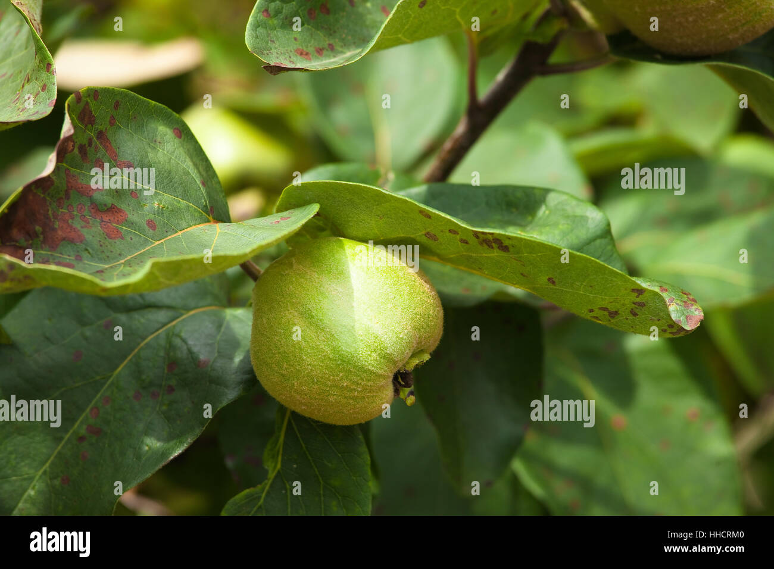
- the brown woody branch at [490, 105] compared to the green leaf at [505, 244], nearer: green leaf
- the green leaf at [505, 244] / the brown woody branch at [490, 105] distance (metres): 0.087
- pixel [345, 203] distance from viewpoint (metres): 0.226
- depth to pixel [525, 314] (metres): 0.291
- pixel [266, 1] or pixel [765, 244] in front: pixel [266, 1]
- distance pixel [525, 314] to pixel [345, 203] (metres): 0.085
